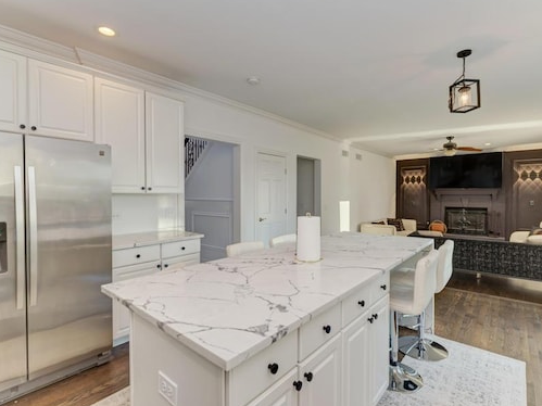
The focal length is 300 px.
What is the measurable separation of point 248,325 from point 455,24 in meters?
2.50

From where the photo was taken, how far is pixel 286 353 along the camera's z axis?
45.2 inches

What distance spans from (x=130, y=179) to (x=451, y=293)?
434 cm

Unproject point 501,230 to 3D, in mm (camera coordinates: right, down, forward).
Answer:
(6279, 750, 8287)

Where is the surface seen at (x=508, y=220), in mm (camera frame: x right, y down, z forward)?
(6383, 476, 8149)

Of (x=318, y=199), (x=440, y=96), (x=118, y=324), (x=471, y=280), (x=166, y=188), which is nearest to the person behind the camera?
(x=118, y=324)

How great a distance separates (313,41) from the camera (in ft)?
8.11

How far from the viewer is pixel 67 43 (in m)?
2.53

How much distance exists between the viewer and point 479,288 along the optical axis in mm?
4512

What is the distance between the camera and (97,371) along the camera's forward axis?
2439 mm

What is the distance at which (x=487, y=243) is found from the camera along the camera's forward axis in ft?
15.1

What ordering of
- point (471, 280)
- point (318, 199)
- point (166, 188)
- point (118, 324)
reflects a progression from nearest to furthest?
point (118, 324) < point (166, 188) < point (471, 280) < point (318, 199)

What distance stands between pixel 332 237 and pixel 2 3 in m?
3.11

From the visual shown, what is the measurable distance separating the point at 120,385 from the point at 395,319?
6.94 feet

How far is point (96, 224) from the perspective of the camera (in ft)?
7.93

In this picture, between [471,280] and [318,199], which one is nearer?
[471,280]

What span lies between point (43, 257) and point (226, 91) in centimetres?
254

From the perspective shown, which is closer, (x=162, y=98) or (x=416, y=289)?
(x=416, y=289)

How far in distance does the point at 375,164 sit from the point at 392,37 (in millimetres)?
6643

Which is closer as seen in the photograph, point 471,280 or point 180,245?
point 180,245

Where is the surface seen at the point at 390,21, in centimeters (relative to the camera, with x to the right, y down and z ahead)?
(86, -131, 216)

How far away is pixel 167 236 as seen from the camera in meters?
3.16

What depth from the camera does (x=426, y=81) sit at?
11.0 ft
